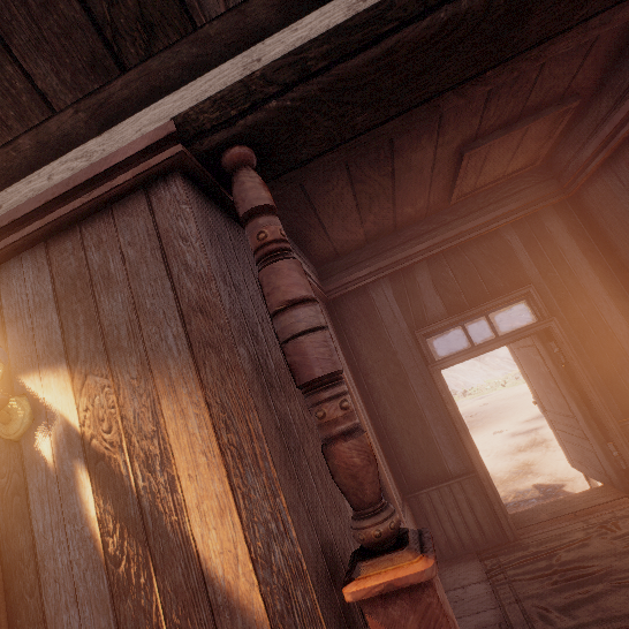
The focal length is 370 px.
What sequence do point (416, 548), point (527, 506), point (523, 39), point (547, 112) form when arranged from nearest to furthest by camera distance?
point (416, 548) < point (523, 39) < point (547, 112) < point (527, 506)

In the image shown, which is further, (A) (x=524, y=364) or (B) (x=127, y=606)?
(A) (x=524, y=364)

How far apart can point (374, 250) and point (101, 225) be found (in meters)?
4.28

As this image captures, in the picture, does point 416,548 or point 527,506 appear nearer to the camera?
point 416,548

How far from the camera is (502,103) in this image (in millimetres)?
3533

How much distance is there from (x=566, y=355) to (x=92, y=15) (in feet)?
19.0

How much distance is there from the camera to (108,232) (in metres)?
1.99

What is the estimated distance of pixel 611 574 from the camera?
353 centimetres

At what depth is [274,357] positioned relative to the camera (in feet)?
7.29

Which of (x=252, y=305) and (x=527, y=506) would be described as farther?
(x=527, y=506)

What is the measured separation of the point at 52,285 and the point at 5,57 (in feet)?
4.26

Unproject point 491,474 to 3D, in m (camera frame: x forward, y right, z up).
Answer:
(10.31, 4.78, -4.31)

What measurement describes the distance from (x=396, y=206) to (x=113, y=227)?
372cm

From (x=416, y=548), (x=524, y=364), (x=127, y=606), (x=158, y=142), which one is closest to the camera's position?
(x=416, y=548)

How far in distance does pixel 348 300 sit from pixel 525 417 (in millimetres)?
12795

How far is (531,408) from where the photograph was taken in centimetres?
1624

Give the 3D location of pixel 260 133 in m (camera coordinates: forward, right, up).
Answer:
(2.02, -0.30, 1.02)

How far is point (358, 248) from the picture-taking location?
576 centimetres

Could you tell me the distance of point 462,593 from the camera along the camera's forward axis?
4.10m

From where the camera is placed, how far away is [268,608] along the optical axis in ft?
4.96

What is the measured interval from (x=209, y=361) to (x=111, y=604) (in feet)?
3.74

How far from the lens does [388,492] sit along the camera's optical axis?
3.84m

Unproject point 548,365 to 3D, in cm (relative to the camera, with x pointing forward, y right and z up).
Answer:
(525, 325, -70)
